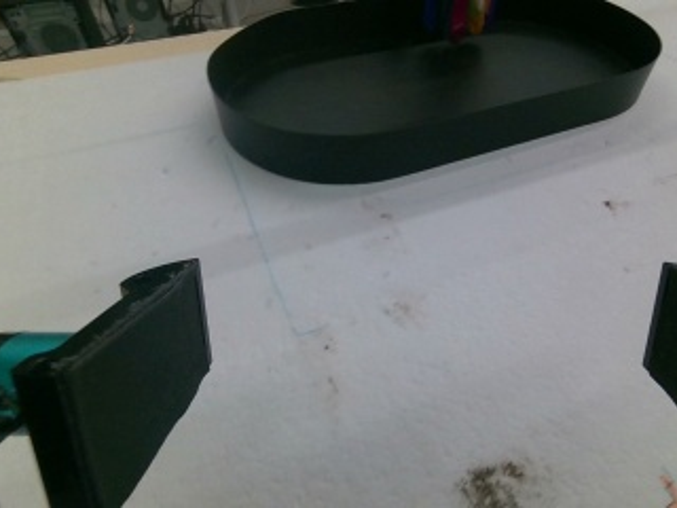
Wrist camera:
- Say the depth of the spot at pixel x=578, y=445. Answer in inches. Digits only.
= 5.7
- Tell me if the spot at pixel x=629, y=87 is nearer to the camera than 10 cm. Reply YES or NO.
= NO
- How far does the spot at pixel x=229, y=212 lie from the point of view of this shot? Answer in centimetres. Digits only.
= 22.9
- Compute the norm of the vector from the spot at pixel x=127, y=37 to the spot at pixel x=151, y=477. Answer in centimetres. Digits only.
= 163.7
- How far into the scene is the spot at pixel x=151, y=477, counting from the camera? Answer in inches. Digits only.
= 5.9
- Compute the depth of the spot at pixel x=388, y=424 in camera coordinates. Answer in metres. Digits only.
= 0.155
